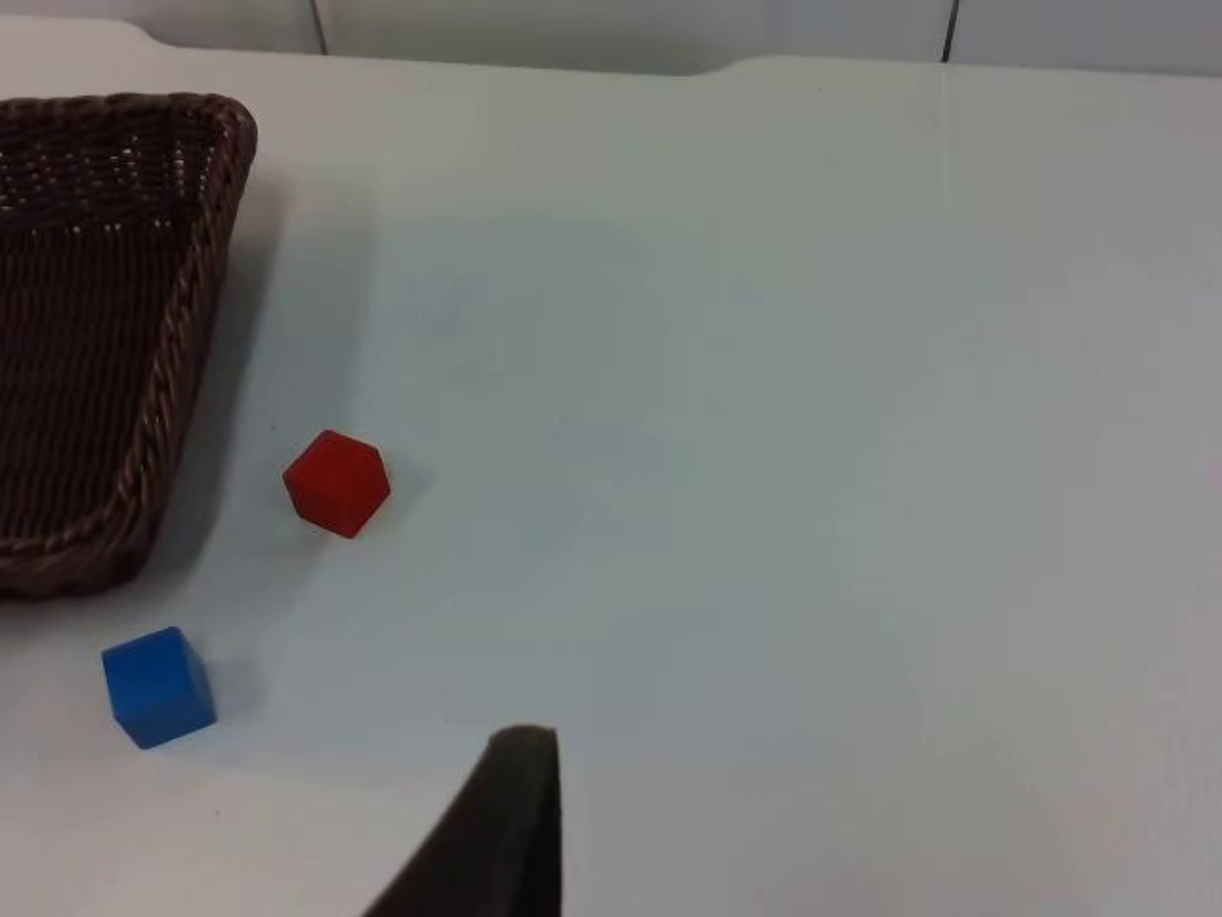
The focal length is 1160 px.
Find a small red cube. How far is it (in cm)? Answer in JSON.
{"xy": [338, 484], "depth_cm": 47.9}
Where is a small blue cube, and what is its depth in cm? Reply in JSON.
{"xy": [159, 684], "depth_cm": 41.6}
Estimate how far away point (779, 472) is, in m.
0.511
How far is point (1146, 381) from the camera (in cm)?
54.0
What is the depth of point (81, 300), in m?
0.581
